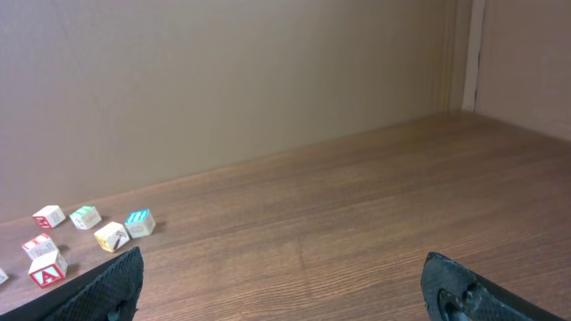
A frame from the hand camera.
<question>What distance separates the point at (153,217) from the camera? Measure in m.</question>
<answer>0.50 m</answer>
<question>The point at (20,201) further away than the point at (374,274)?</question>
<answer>yes</answer>
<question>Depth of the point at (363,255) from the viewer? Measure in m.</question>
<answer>0.34 m</answer>
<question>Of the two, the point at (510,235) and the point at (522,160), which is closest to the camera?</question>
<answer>the point at (510,235)</answer>
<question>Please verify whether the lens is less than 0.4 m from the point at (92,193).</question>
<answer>no</answer>
